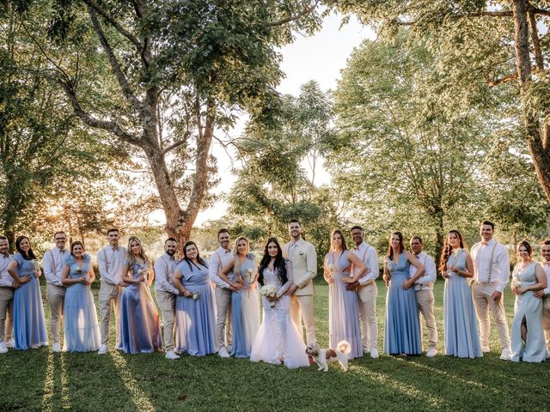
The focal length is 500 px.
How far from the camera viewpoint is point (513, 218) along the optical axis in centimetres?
1351

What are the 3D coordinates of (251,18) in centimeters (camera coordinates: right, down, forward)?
(-43, -345, 927)

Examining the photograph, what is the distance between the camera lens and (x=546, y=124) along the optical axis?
963 centimetres

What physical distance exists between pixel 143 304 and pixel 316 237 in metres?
20.1

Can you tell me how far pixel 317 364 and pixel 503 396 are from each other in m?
2.58

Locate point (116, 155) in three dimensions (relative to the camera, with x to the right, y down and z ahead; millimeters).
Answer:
(-4475, -1419, 14250)

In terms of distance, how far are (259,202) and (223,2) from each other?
6.21 meters

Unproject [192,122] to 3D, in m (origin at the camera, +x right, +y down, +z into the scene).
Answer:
(-2.00, -2.03, 12.20)

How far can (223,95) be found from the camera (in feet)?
29.6

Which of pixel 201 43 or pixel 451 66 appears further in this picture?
pixel 451 66

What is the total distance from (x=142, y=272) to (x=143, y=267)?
13 cm

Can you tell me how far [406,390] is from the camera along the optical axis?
19.7ft

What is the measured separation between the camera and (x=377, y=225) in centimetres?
2734

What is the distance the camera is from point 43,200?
1959 cm

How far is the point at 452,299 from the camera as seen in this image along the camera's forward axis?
307 inches

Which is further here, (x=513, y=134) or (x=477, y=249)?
(x=513, y=134)

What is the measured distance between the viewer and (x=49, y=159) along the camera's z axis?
514 inches

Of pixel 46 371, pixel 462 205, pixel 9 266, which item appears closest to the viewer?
pixel 46 371

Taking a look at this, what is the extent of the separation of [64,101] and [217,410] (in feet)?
52.2

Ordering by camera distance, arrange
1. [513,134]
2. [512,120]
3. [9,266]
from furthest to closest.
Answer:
[512,120] → [513,134] → [9,266]

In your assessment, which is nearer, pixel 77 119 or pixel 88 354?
pixel 88 354

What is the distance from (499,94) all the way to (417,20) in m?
11.8

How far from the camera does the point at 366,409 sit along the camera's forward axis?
5.36m
